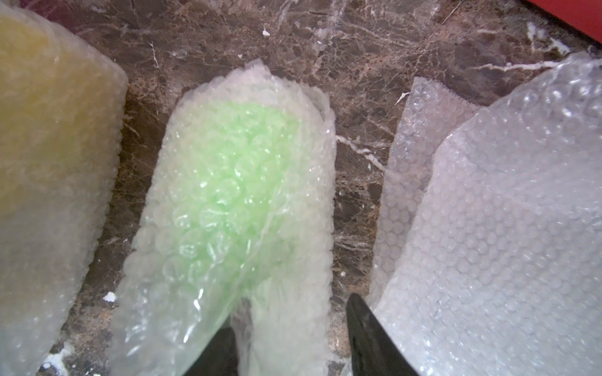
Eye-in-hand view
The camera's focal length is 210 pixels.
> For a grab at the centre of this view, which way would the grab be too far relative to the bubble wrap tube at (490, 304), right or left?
Left
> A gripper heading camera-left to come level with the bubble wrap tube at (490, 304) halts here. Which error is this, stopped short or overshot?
Overshot
